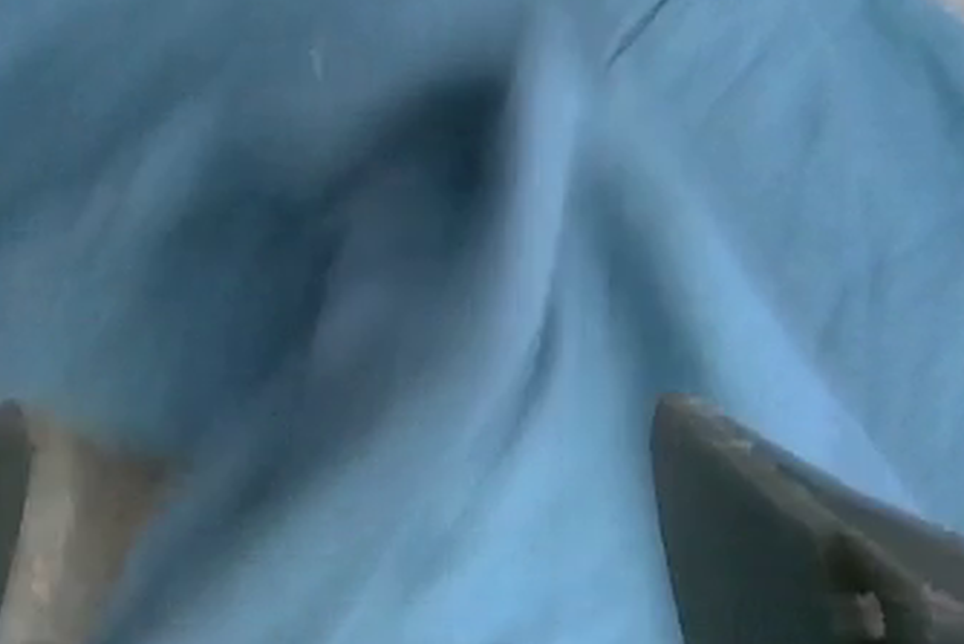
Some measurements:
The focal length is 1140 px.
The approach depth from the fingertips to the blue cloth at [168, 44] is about 0.091 m.
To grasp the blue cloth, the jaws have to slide left.
